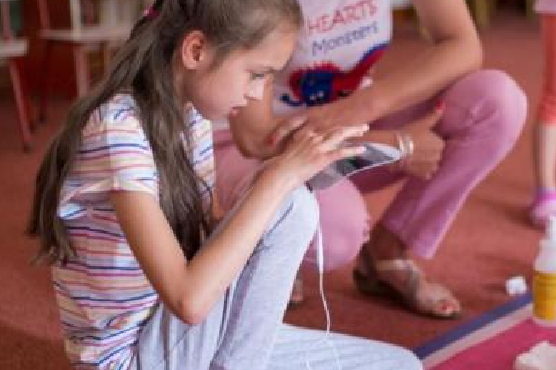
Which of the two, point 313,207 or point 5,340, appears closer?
point 313,207

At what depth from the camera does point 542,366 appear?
177cm

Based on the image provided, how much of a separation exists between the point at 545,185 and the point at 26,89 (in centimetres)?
242

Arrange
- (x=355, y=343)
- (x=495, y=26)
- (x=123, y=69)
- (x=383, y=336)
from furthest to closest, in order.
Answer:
1. (x=495, y=26)
2. (x=383, y=336)
3. (x=355, y=343)
4. (x=123, y=69)

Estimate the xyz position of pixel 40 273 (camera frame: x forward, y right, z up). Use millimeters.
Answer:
(2414, -540, -202)

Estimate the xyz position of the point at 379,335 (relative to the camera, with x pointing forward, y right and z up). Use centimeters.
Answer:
(201, 20, -29)

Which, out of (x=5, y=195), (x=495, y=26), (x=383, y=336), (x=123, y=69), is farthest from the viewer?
(x=495, y=26)

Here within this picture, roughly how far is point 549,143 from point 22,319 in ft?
4.35

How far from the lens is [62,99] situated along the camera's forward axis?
4.30m

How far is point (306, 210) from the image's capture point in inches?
59.3

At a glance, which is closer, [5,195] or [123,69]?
[123,69]

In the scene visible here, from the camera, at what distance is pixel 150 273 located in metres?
1.33

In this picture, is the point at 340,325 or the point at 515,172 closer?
the point at 340,325

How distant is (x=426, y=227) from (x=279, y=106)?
1.26 ft

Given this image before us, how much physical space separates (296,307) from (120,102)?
2.91 feet

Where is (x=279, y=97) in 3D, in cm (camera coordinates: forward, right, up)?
(201, 0, 17)

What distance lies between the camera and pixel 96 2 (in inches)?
181

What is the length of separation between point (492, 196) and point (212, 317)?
4.95 feet

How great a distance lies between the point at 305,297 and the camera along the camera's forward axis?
2205mm

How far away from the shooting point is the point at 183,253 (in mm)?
1402

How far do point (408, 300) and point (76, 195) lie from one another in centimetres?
90

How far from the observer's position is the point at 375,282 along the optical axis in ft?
7.15

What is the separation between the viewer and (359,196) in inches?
75.4
